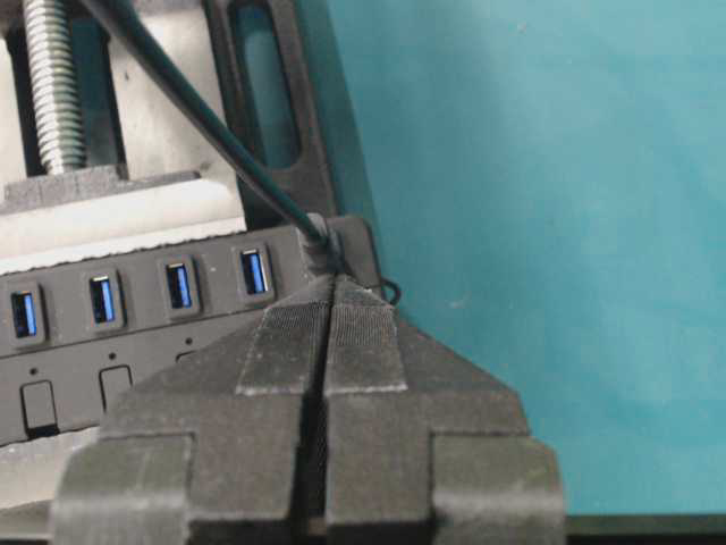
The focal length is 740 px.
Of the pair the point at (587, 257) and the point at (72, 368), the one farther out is the point at (587, 257).
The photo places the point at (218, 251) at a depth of 20.6 centimetres.
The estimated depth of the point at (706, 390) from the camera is 26.4 centimetres.
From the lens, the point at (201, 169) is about 23.7 centimetres away.
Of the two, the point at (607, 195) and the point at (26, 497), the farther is the point at (607, 195).
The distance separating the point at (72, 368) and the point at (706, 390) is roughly 21.3 centimetres.
